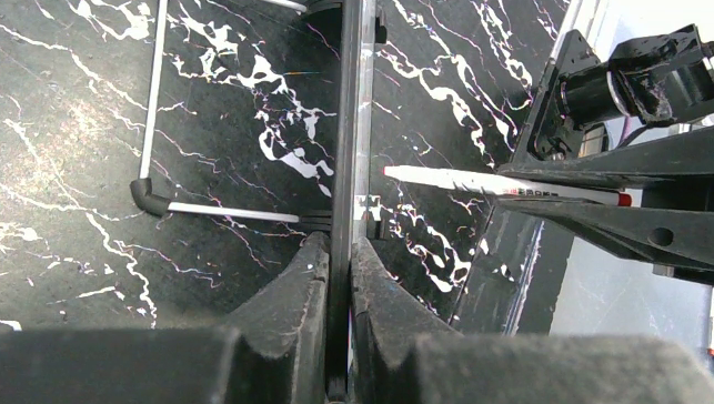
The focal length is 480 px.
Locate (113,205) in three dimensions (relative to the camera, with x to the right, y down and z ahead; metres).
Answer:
(-0.135, 0.002, 0.263)

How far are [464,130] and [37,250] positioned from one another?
344 millimetres

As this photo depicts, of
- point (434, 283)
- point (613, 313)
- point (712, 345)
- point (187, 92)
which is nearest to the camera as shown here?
point (187, 92)

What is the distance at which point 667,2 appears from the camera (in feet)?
2.261

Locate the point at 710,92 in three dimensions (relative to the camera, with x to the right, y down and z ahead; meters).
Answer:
(0.294, -0.091, 0.399)

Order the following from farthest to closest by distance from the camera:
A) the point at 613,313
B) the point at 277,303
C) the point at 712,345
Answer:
1. the point at 712,345
2. the point at 613,313
3. the point at 277,303

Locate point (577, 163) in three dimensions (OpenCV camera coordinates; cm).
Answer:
(10.5, -1.8, 23.0)

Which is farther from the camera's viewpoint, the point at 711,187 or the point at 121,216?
the point at 121,216

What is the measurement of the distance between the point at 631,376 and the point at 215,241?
283mm

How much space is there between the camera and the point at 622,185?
234 millimetres

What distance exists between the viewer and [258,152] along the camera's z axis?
12.51 inches

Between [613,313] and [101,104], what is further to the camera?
[613,313]

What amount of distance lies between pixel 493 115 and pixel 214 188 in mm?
292

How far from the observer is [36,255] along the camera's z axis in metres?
0.239

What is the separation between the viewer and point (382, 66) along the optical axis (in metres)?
0.394

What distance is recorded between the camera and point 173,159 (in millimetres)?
285

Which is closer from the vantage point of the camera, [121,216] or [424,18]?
[121,216]

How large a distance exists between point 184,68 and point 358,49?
201 millimetres

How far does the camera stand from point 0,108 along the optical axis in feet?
0.778

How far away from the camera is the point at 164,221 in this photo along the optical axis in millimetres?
278

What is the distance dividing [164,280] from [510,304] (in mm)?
308

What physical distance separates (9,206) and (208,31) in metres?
0.156

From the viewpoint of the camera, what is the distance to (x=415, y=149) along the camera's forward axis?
403mm
